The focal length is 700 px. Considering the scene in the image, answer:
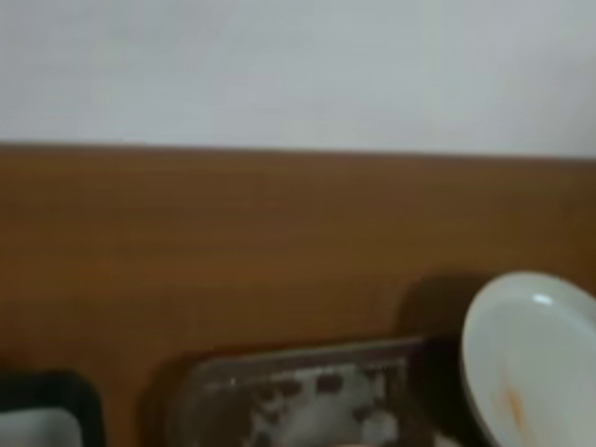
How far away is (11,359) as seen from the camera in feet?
1.49

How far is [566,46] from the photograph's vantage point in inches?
26.08

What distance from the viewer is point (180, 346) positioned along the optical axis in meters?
0.50

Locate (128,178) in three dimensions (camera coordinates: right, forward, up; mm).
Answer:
(-142, 584, 38)

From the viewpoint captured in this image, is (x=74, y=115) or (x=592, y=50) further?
(x=592, y=50)

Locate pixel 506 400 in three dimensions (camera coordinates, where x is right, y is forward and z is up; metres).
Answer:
(0.160, 0.548, -0.135)

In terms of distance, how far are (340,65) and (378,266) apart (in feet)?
0.58

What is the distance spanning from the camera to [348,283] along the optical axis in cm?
59.0

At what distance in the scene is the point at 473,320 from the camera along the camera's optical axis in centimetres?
55.9

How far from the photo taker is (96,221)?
546 millimetres

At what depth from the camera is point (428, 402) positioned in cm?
53.6

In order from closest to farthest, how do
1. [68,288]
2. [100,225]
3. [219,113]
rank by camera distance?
[68,288], [100,225], [219,113]

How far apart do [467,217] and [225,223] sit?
0.25 meters

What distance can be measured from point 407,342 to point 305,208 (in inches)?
6.02

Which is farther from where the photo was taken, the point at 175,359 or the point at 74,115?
the point at 74,115

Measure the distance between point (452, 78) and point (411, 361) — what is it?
10.52 inches

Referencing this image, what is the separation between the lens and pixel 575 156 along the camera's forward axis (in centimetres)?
82.3

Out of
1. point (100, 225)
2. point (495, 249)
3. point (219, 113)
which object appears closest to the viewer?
point (100, 225)

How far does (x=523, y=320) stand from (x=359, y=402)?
17.5 centimetres

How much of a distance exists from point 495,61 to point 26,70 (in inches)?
16.21

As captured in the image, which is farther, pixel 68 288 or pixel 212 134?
pixel 212 134

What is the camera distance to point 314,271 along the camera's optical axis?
0.59m

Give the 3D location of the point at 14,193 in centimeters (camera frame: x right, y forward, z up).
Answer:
(-22.0, 53.7, 2.3)
